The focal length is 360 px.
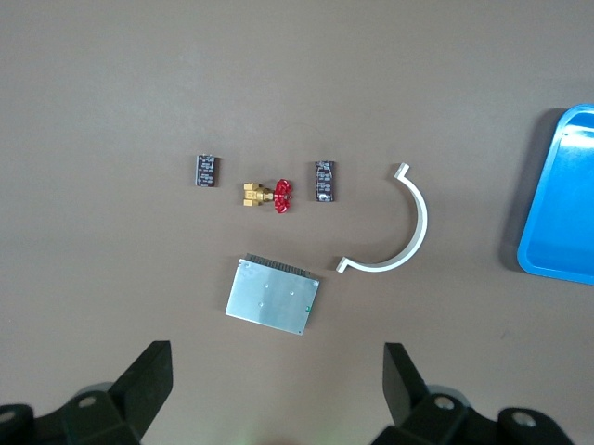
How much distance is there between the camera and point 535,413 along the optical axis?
0.318ft

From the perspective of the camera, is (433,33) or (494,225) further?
(494,225)

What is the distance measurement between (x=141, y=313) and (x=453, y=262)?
538 mm

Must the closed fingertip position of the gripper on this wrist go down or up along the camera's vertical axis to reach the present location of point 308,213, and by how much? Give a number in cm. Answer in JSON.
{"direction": "up", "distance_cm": 8.3}

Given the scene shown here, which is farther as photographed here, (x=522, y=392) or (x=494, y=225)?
(x=522, y=392)

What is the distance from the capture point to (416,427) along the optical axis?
0.09 m

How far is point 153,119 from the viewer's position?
554 millimetres

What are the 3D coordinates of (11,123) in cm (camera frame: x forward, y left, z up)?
(55.7, 45.0, 16.0)

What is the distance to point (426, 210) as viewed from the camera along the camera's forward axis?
1.899 feet

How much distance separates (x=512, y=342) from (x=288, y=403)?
1.354ft

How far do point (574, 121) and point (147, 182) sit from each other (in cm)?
67.0

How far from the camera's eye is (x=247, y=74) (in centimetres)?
54.1

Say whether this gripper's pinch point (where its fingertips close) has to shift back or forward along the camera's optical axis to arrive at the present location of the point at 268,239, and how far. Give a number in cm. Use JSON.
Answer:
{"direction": "forward", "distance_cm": 42.8}

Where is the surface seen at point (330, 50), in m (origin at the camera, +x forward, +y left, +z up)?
(0.533, -0.046, 0.262)

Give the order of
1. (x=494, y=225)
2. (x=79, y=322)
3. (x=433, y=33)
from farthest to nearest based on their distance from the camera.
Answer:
(x=79, y=322), (x=494, y=225), (x=433, y=33)

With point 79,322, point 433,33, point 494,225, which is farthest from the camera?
point 79,322

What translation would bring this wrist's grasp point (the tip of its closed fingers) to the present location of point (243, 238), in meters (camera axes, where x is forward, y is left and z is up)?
(0.428, 0.082, 0.042)

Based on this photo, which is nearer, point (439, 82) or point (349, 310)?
point (439, 82)

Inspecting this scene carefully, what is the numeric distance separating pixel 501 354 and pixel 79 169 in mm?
779

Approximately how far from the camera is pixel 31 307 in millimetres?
617

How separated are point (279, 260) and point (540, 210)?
430 millimetres

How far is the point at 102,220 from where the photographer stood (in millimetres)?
587

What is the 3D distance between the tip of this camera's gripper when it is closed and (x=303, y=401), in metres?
0.55

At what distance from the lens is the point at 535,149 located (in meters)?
0.56

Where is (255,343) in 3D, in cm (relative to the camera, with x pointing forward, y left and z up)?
(62.8, 7.7, -20.5)

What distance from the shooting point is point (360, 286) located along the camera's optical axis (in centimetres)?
60.6

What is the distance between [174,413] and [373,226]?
49.6cm
